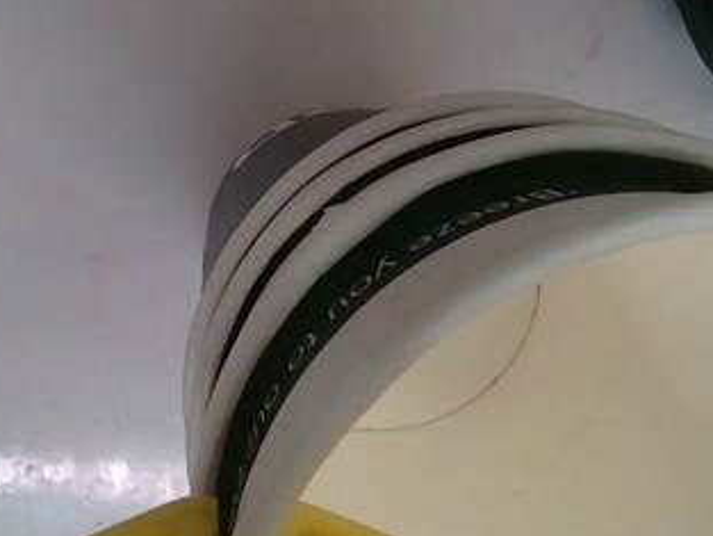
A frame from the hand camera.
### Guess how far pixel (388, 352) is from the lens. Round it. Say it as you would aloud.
eight centimetres

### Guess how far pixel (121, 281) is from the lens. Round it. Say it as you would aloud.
twenty-three centimetres

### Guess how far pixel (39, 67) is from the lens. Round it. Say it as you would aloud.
twenty-one centimetres

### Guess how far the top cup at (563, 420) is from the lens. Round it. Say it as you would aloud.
fifteen centimetres

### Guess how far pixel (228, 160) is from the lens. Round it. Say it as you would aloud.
twenty-three centimetres

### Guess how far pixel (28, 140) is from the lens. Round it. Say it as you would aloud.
twenty-two centimetres

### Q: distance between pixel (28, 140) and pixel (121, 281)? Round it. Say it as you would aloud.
four centimetres

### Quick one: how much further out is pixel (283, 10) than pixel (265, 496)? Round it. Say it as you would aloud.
fifteen centimetres

